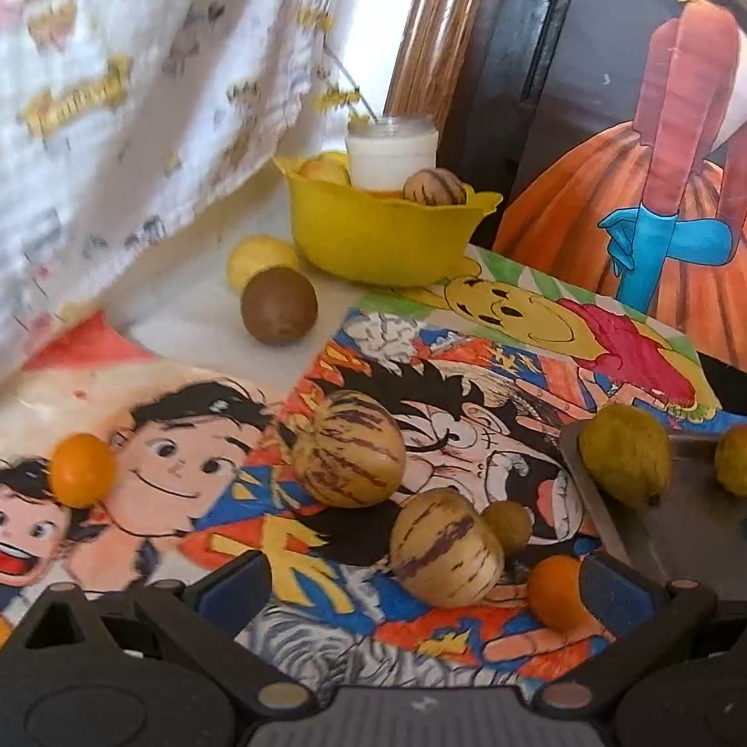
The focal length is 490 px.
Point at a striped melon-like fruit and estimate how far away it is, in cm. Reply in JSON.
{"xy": [446, 548], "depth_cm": 17.6}
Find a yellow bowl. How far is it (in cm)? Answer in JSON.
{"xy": [382, 229], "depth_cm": 36.8}
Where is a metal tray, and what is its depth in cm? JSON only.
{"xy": [683, 540], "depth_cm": 26.7}
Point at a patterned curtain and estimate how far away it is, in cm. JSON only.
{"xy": [63, 147], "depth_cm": 14.2}
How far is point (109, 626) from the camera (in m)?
0.08
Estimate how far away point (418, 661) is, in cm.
17.6
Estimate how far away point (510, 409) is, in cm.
33.7
